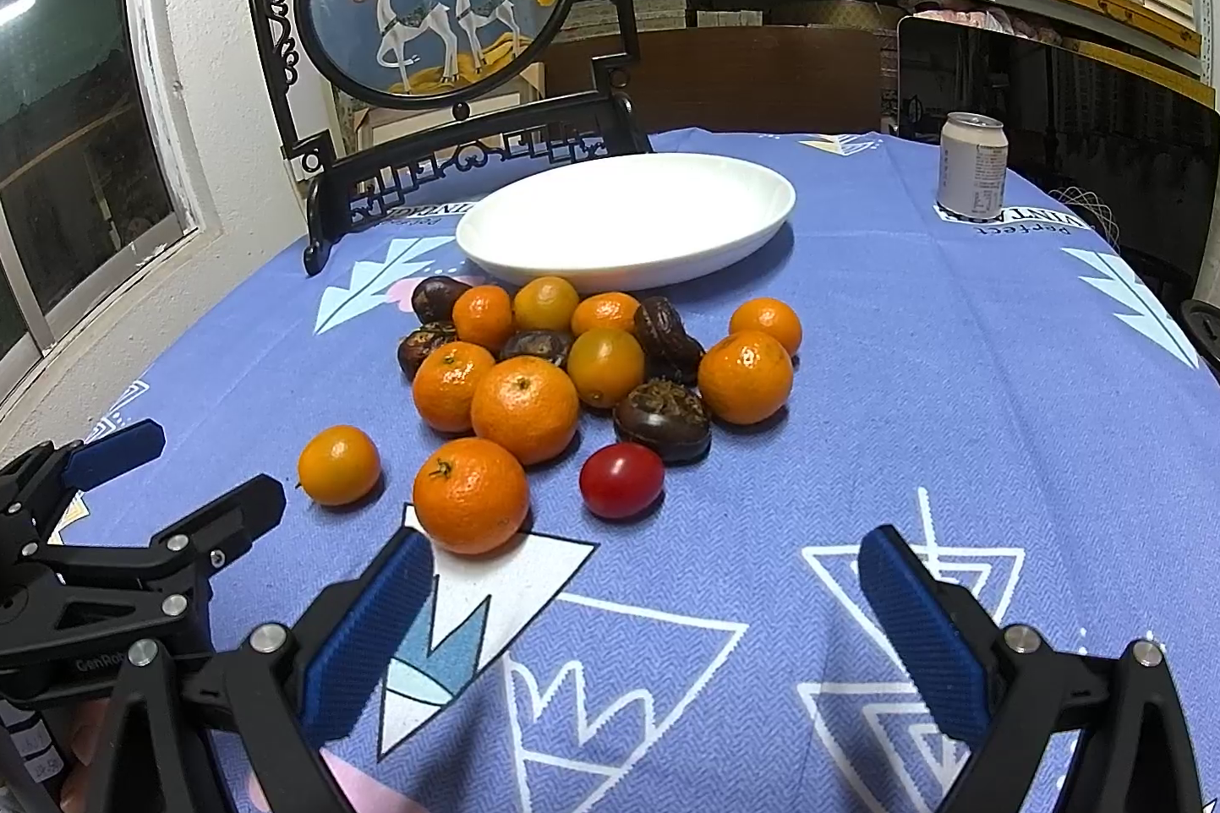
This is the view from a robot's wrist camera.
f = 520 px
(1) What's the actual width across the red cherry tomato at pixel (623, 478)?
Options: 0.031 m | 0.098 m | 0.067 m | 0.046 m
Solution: 0.031 m
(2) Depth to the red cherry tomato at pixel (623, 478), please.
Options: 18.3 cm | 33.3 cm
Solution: 18.3 cm
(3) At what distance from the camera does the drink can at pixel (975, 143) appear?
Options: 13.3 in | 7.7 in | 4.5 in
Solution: 13.3 in
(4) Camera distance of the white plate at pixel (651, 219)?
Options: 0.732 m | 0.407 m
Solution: 0.407 m
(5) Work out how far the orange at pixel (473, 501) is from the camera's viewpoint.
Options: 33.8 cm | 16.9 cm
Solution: 16.9 cm
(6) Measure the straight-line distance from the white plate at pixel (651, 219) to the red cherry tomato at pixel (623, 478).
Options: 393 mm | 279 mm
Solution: 279 mm
